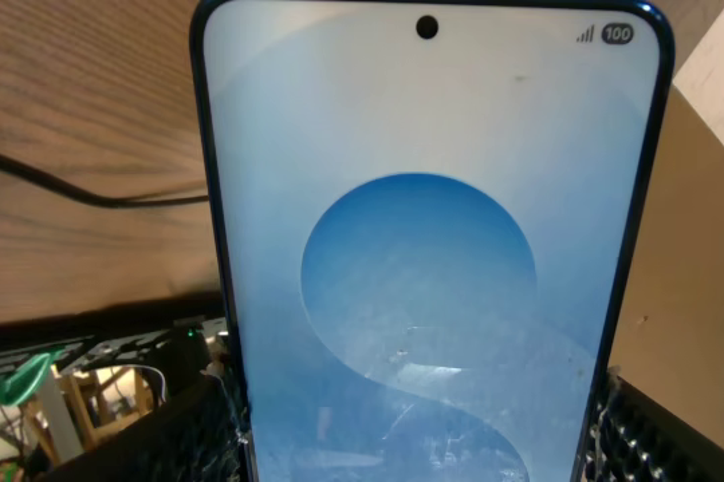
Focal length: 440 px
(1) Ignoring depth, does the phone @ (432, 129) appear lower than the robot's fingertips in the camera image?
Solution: no
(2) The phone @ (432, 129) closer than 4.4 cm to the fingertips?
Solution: no
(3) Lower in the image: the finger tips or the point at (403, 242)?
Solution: the finger tips
